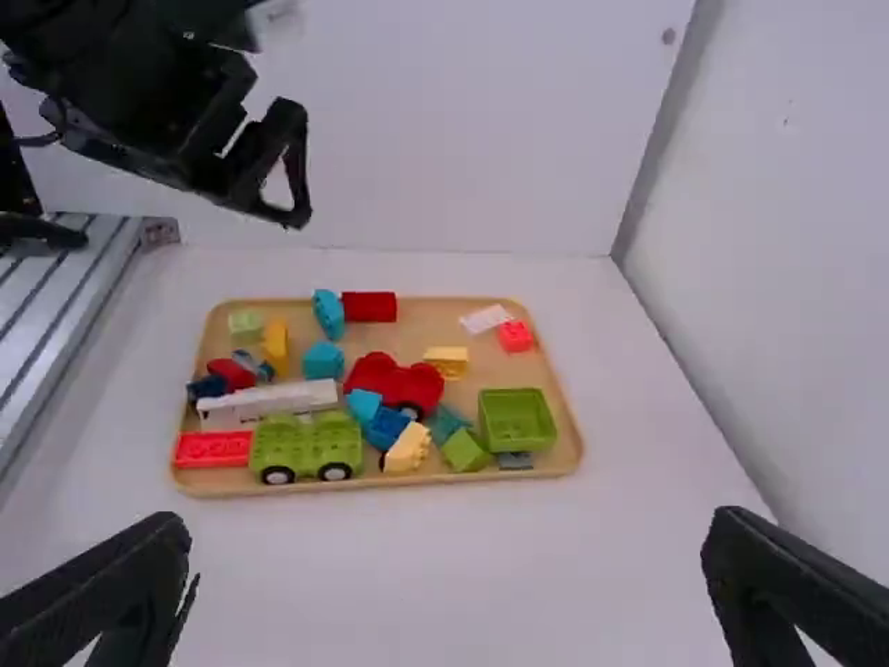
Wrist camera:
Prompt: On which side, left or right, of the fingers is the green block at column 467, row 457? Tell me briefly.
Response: My answer: right.

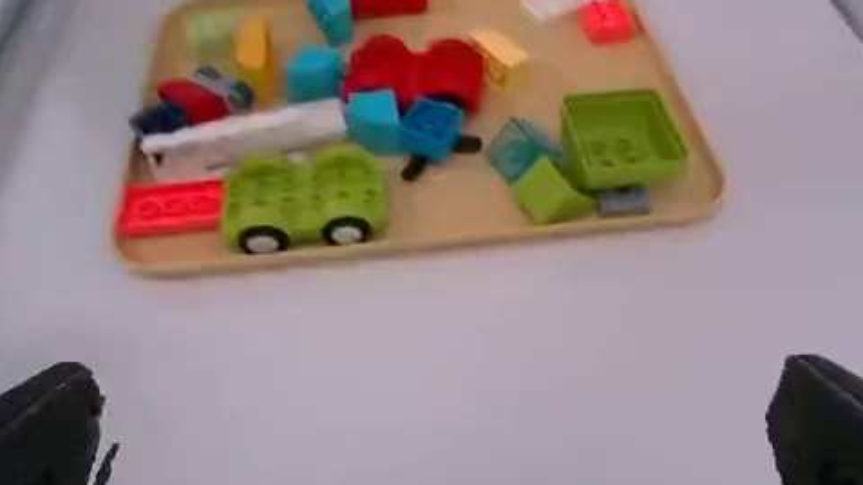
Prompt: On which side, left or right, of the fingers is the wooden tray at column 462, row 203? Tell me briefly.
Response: My answer: right.

